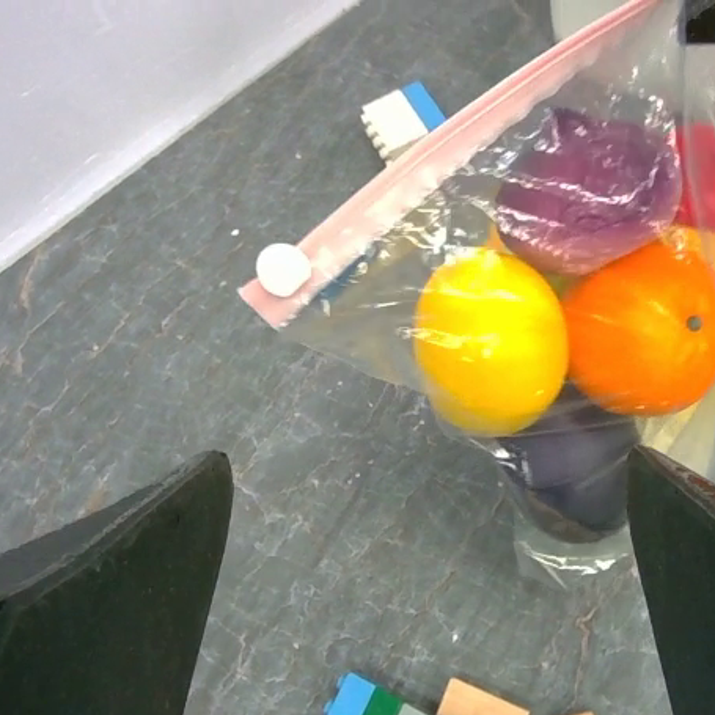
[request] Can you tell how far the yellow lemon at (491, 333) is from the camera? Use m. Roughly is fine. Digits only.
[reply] 0.26
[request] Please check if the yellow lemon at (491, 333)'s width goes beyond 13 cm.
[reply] No.
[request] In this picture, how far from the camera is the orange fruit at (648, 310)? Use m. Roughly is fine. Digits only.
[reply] 0.27
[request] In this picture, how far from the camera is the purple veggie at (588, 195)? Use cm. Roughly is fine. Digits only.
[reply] 25
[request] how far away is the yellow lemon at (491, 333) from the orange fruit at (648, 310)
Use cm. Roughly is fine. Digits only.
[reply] 7
